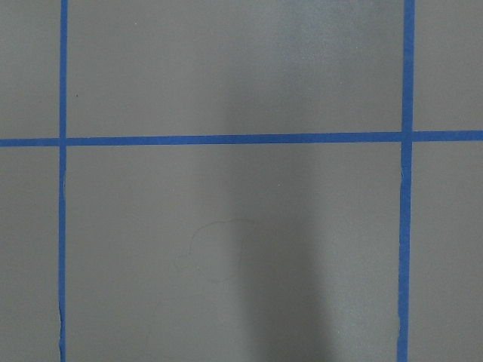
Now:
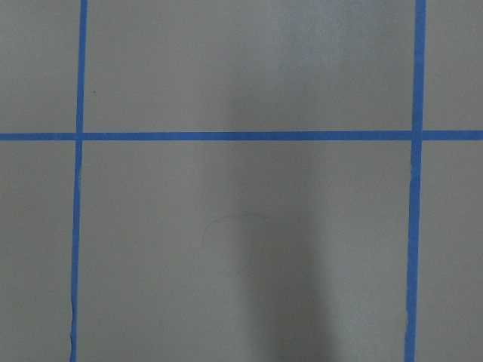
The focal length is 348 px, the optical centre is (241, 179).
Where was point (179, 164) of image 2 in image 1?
[165, 169]
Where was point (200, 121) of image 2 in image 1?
[185, 124]
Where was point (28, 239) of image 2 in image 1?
[13, 247]
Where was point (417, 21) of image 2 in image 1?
[406, 18]
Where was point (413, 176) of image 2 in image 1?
[403, 179]
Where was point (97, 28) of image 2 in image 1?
[78, 30]
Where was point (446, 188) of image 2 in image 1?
[437, 190]
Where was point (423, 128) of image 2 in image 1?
[413, 129]
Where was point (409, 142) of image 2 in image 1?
[399, 143]
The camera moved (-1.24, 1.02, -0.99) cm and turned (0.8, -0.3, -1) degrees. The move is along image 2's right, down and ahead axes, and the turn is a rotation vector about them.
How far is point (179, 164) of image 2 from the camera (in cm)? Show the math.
In image 1: (165, 169)
Lens distortion: small
Corrected for the turn = (165, 169) rotated by (-0.8, 0.3, 1) degrees = (167, 173)
Shift in x = 167 - 179 = -12 px
Pixels from centre = 167 - 241 = -74 px
Depth = (focal length × move right - pixels from centre × move ahead) / shift = (348 × (-1.24) - (-74) × (-0.99)) / (-12) = (-431.52 - 73.26) / (-12) = -504.78 / (-12) = 42.1 cm
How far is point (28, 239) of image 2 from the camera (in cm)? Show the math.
In image 1: (13, 247)
Lens distortion: small
Corrected for the turn = (13, 247) rotated by (-0.8, 0.3, 1) degrees = (14, 248)
Shift in x = 14 - 28 = -14 px
Pixels from centre = 14 - 241 = -227 px
Depth = (focal length × move right - pixels from centre × move ahead) / shift = (348 × (-1.24) - (-227) × (-0.99)) / (-14) = (-431.52 - 224.73) / (-14) = -656.25 / (-14) = 46.9 cm
